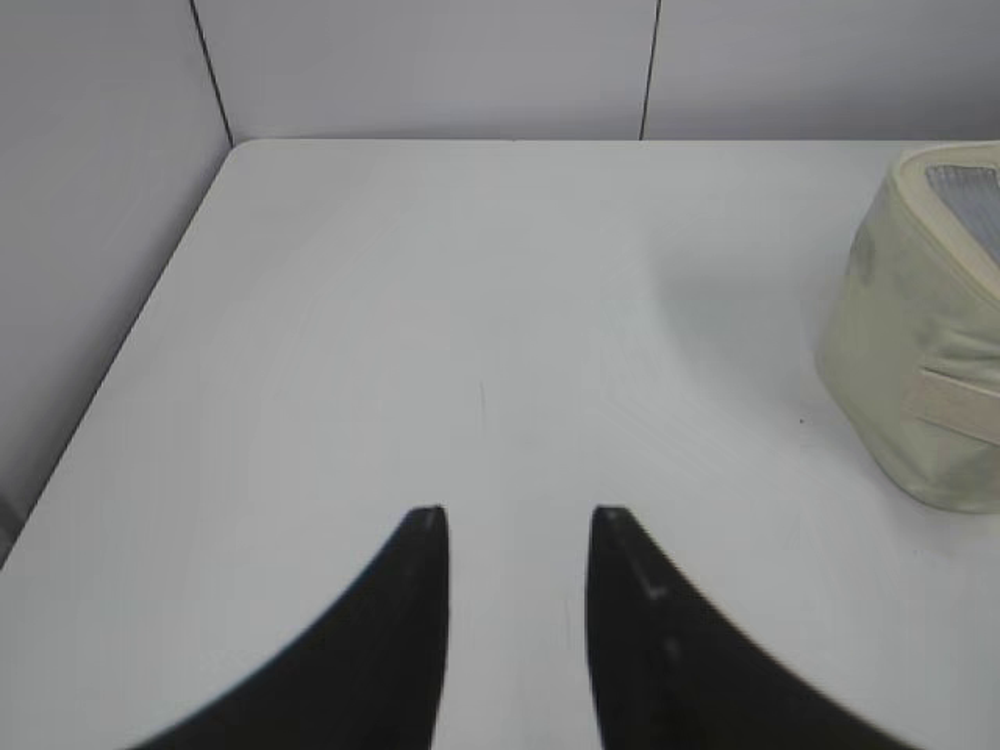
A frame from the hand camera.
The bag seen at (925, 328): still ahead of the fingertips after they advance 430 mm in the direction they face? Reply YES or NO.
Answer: NO
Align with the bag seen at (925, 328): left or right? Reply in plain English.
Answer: Easy: right.
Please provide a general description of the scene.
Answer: The photograph shows a largely empty, smooth white surface bordered by pale grey panels at the back and on the left. A beige, soft-looking container with an open top stands at the right edge and is only partly in view. Two dark gripper fingers extend into the picture from the bottom.
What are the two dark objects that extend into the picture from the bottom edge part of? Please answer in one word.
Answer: Gripper
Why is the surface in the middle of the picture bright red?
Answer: The surface is not red; it is white or pale grey.
